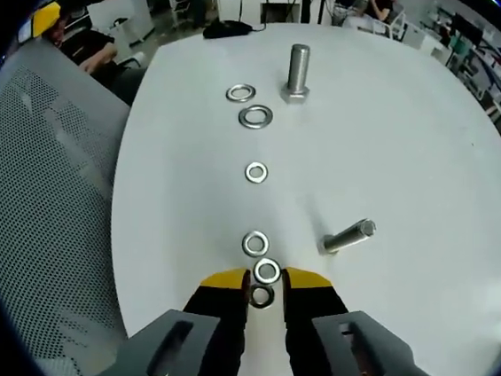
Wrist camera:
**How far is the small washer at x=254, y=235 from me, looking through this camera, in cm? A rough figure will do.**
~14 centimetres.

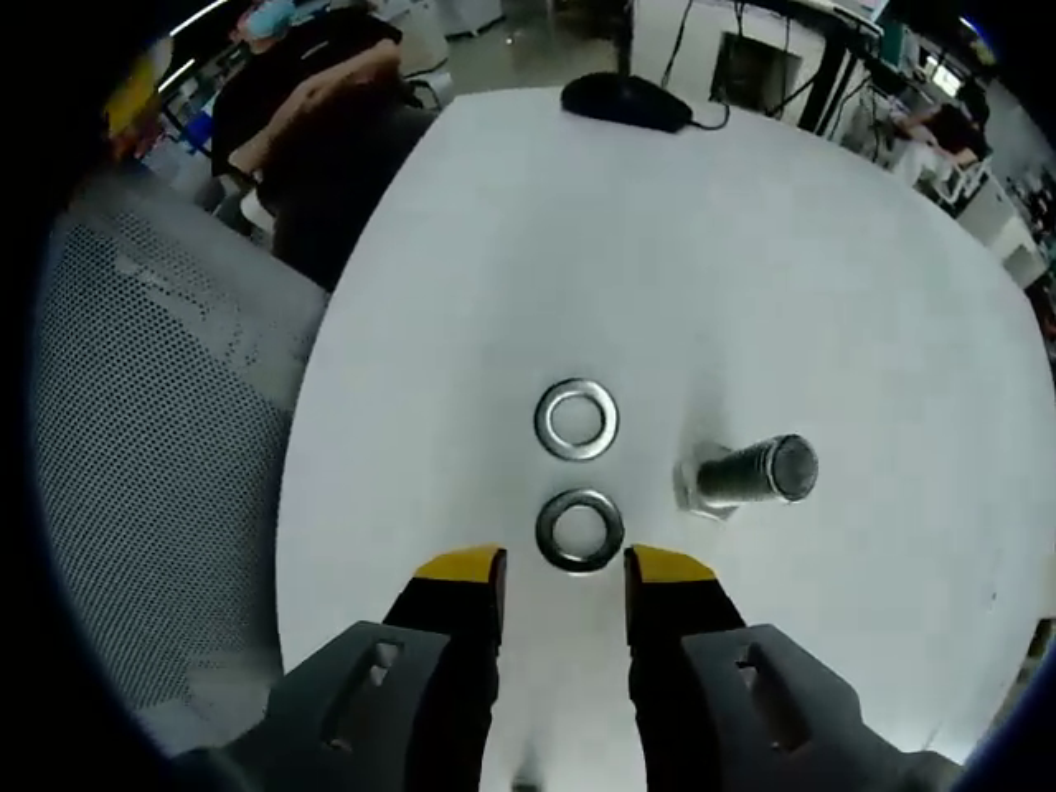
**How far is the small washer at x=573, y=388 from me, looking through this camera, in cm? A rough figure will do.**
~15 centimetres.

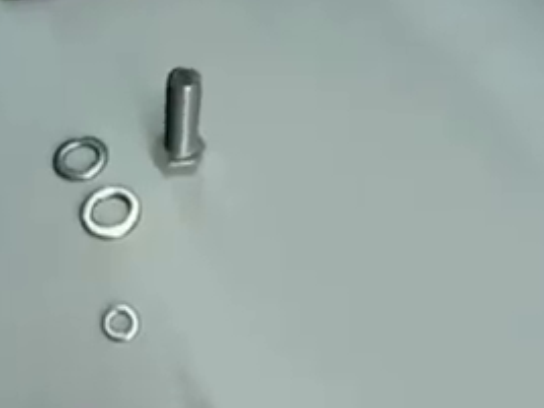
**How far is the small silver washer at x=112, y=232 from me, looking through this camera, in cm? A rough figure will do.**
~24 centimetres.

